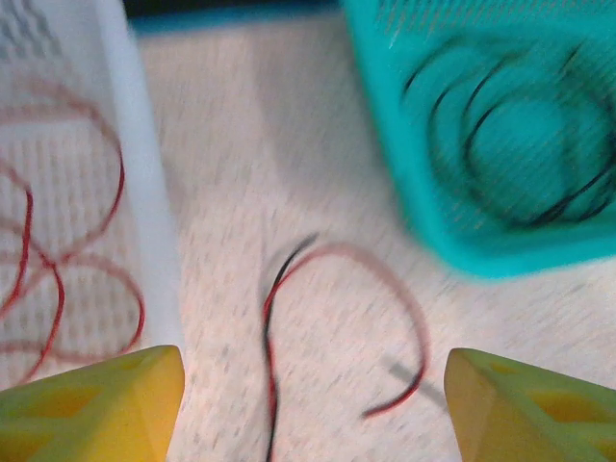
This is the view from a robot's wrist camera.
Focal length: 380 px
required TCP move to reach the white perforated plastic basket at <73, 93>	17.7 cm left, 3.9 cm up, 21.7 cm forward
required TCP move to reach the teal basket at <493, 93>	15.8 cm right, 3.1 cm up, 28.5 cm forward
